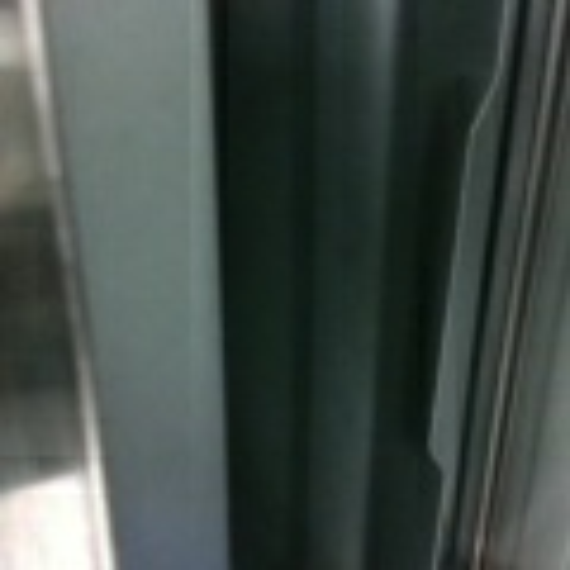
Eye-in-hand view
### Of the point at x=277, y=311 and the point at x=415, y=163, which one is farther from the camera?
point at x=277, y=311

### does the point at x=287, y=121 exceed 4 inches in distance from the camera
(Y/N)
Y

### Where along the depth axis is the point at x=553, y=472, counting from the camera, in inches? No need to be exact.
10

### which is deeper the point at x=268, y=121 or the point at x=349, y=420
point at x=349, y=420

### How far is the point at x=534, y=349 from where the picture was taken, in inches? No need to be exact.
9

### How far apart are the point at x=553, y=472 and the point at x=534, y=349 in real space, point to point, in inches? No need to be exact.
2

